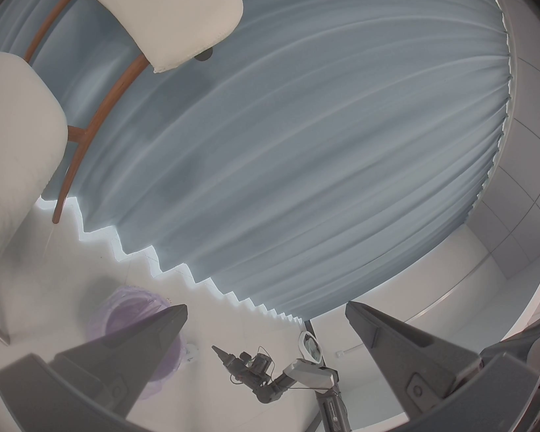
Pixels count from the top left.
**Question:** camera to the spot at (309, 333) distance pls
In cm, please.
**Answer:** 187.0 centimetres

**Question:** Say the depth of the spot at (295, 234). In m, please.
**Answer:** 0.736 metres

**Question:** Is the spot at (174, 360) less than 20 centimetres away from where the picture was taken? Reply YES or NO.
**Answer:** NO

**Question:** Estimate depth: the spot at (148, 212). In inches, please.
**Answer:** 19.6 inches

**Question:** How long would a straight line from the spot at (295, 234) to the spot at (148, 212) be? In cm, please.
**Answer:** 58.0 centimetres

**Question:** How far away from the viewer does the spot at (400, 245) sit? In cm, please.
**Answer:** 112.2 centimetres

